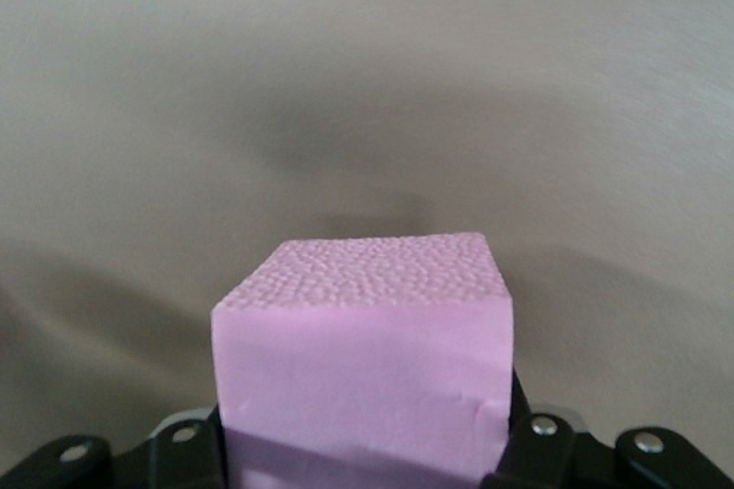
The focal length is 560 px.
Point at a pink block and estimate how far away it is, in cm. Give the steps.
Location: (363, 352)
Opposite edges: (216, 371), (510, 371)
Span in the image = 510 - 216 = 294 px
Physical span ≈ 5.9 cm
Distance = focal length · physical span / span in the image = 560 · 5.9 / 294 = 11.2 cm
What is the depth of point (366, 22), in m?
0.207
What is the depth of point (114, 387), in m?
0.252
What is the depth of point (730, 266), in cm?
19.0
